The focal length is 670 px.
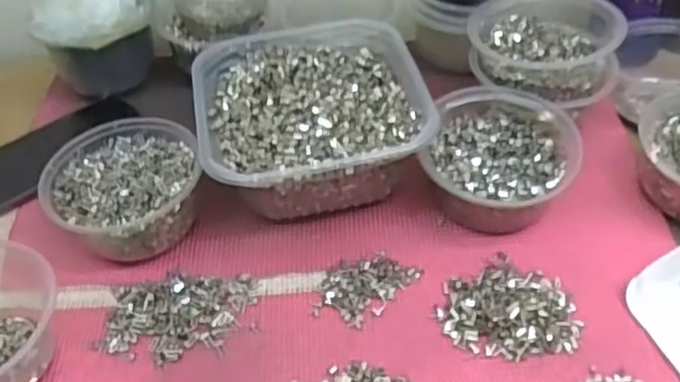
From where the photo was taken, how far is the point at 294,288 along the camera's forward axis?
473 mm

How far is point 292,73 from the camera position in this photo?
1.815ft

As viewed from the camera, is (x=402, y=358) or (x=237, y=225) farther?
(x=237, y=225)

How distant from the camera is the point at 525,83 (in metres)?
0.516

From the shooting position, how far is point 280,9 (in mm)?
640

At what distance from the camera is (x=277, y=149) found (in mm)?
485

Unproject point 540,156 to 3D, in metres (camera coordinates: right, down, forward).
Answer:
(0.150, -0.026, 0.500)

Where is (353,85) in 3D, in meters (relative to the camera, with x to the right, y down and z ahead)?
(0.011, -0.087, 0.552)

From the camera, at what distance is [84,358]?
1.446 feet

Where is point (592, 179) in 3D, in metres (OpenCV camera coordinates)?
(0.199, -0.009, 0.529)

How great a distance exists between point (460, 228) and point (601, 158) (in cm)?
14.0

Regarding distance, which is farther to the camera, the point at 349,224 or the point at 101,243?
the point at 349,224

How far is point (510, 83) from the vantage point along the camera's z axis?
52.3cm

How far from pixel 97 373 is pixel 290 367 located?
0.125m

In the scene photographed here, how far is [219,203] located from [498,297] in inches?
8.92

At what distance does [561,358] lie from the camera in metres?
0.423

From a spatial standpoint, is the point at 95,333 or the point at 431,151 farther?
the point at 431,151

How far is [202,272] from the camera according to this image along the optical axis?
487 mm

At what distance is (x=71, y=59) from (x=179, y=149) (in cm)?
17.7

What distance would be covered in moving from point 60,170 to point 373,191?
0.231 meters

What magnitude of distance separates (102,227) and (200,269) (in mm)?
75
